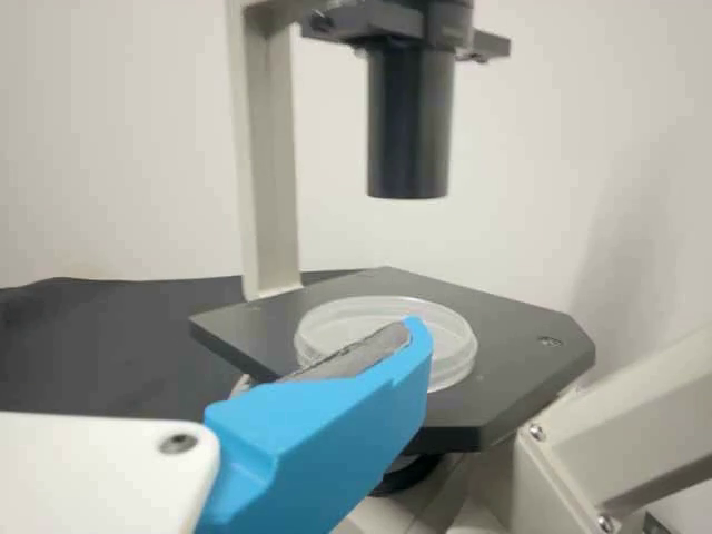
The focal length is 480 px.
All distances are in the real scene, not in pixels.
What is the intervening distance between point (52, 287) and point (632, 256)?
728 millimetres

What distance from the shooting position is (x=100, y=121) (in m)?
0.638

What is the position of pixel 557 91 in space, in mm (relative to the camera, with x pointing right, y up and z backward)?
(230, 197, -546)

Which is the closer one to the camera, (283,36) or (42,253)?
(283,36)

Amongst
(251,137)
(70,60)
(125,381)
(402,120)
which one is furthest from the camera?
(70,60)

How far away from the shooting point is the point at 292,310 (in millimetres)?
279

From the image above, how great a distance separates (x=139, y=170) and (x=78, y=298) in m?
0.187

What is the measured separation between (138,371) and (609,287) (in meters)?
0.523

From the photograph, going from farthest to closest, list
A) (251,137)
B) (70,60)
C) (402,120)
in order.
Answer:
(70,60) > (251,137) > (402,120)

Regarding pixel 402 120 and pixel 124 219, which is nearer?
pixel 402 120

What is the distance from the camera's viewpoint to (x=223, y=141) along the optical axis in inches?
25.66

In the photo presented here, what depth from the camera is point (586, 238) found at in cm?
57.2

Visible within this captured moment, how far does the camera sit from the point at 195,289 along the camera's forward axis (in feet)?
2.092

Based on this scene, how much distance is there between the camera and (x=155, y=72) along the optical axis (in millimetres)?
618

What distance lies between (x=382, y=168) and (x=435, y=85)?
0.145 ft

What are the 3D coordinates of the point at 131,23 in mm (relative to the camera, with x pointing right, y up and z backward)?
(-267, 297, -596)

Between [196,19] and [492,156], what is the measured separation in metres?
0.400

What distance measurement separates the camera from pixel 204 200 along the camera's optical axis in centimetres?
68.1

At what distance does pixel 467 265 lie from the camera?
670 mm

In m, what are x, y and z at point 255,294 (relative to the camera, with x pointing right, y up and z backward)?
(-0.066, -0.018, -0.330)

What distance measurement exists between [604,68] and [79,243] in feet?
2.302

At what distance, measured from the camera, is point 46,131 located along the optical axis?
640 millimetres

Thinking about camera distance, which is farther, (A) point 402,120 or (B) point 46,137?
(B) point 46,137
